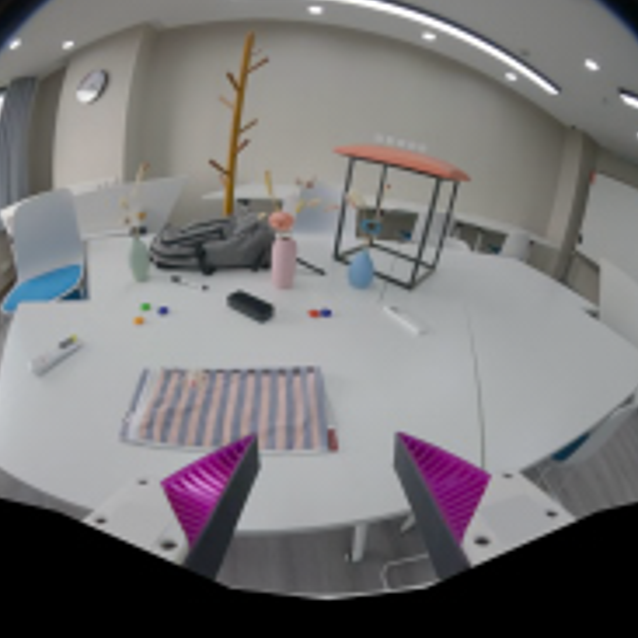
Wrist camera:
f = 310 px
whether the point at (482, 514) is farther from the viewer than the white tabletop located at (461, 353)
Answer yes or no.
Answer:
no
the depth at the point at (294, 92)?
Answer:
90.8in
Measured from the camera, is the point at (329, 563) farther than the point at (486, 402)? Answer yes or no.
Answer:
yes
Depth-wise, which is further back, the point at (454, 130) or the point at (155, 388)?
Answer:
the point at (454, 130)
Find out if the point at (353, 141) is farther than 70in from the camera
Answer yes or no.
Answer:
yes
